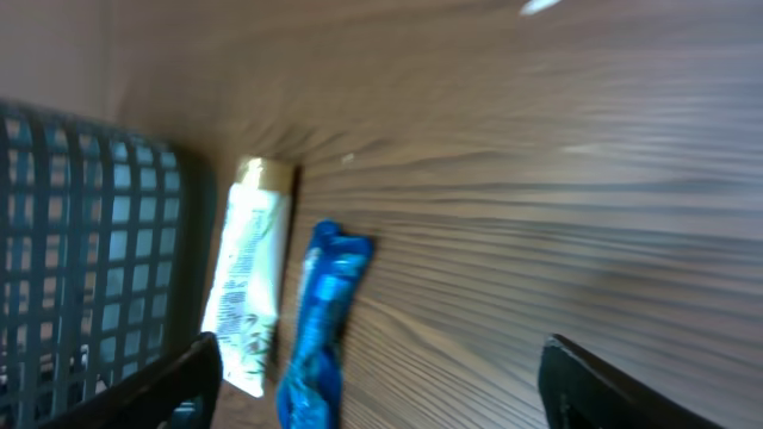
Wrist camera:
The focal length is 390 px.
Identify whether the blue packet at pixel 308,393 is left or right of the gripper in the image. left
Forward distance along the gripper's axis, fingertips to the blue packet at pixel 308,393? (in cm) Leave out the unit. 13.3
